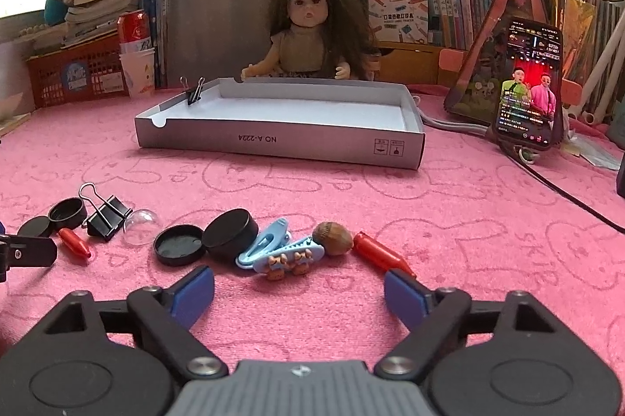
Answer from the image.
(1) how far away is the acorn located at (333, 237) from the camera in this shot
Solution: 182 mm.
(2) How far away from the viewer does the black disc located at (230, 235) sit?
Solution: 180 mm.
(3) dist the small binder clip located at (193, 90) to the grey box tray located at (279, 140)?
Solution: 223 mm.
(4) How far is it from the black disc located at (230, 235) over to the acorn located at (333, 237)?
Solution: 57 mm.
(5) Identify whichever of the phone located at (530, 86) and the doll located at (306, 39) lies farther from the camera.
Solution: The doll.
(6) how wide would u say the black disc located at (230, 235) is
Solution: 34 mm.
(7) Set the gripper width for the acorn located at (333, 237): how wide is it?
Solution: 22 mm.
